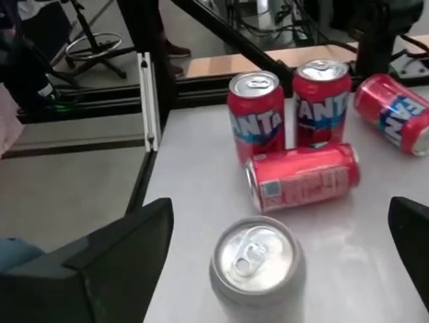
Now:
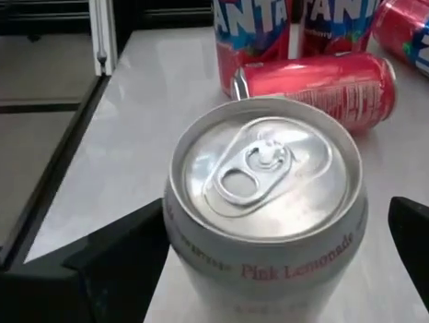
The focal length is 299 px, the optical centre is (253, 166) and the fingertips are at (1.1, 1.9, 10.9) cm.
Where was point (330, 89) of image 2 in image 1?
[311, 174]
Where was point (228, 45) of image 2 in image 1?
[242, 140]
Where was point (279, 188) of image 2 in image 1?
[261, 267]
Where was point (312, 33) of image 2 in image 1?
[301, 125]
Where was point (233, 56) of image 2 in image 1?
[245, 147]
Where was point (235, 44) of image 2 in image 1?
[246, 140]
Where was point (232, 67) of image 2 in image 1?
[245, 154]
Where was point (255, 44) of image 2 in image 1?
[260, 140]
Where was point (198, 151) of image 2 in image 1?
[225, 248]
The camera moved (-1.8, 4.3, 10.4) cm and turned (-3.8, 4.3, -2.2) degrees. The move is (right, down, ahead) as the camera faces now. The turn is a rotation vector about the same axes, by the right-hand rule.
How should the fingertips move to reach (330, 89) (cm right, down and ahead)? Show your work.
Match in image 1: (311, 174)
Lens distortion: small
With the camera's turn undone = (311, 174) rotated by (3.8, -4.3, 2.2) degrees = (288, 156)
Disparity in y = 156 - 89 = 67 px
Pixels from centre = 156 - 166 = -10 px
Depth = (focal length · move down - pixels from centre · move ahead) / disparity = (299 · 4.3 - (-10) · 10.4) / 67 = (1285.7 - (-104)) / 67 = 1389.7 / 67 = 20.7 cm
Right of the camera = (x - centre x) · depth / focal length = (330 - 253) · 20.7 / 299 = 5.3 cm
Down from the camera = (y - centre y) · depth / focal length = (89 - 166) · 20.7 / 299 = -5.3 cm
From the fingertips = (right, down, depth) - fingertips = (5.3, -5.3, 20.7) - (1.1, 1.9, 10.9) = (4.2, -7.2, 9.8) cm
Between the fingers? no
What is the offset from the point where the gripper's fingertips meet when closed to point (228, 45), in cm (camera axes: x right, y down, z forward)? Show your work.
Match in image 1: (242, 140)
Lens distortion: small
With the camera's turn undone = (242, 140) rotated by (3.8, -4.3, 2.2) degrees = (221, 119)
Disparity in y = 119 - 45 = 74 px
Pixels from centre = 119 - 166 = -47 px
Depth = (focal length · move down - pixels from centre · move ahead) / disparity = (299 · 4.3 - (-47) · 10.4) / 74 = (1285.7 - (-488.8)) / 74 = 1774.5 / 74 = 24.0 cm
Right of the camera = (x - centre x) · depth / focal length = (228 - 253) · 24.0 / 299 = -2.0 cm
Down from the camera = (y - centre y) · depth / focal length = (45 - 166) · 24.0 / 299 = -9.7 cm
From the fingertips = (right, down, depth) - fingertips = (-2.0, -9.7, 24.0) - (1.1, 1.9, 10.9) = (-3.1, -11.6, 13.1) cm
Between the fingers? no
